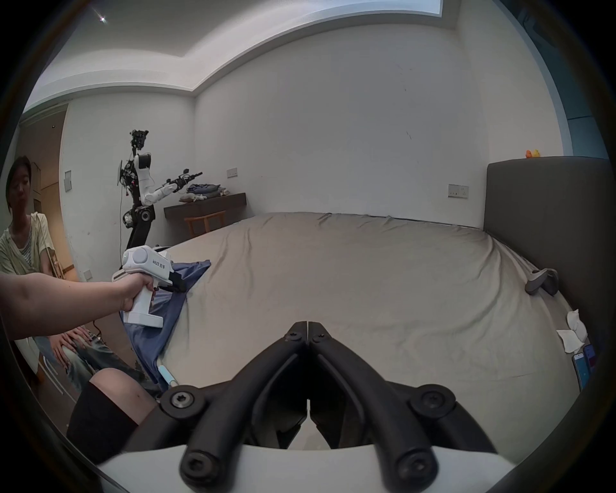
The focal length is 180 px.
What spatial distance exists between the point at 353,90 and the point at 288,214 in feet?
3.977

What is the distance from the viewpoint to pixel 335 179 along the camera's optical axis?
1.408 metres

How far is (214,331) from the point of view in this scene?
1.155 ft

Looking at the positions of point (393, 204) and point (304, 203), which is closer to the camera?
point (393, 204)

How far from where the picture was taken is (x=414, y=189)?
46.04 inches

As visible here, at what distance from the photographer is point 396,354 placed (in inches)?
10.67

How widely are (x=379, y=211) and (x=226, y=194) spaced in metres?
1.538

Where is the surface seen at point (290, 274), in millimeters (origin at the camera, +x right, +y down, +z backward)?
(-59, 91, -596)

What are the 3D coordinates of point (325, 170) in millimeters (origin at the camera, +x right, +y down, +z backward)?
(146, -629, -1416)

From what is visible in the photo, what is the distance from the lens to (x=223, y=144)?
1757mm

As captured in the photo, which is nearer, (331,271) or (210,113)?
(331,271)

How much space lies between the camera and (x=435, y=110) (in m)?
0.867

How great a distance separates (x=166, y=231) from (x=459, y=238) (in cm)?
282.2

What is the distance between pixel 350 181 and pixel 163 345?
146.6cm

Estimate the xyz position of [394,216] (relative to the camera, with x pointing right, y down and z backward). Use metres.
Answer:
(0.670, -0.233, -1.306)

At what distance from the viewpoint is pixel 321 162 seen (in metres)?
1.407

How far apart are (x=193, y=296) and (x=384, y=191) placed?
1360mm

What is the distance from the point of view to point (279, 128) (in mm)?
1439

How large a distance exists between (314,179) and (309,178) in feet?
0.154

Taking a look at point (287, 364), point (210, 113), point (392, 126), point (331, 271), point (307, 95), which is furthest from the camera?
point (210, 113)

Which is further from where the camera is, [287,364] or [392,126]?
[392,126]

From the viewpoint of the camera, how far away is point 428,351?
0.841ft

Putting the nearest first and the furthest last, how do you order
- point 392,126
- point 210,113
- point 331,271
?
1. point 331,271
2. point 392,126
3. point 210,113
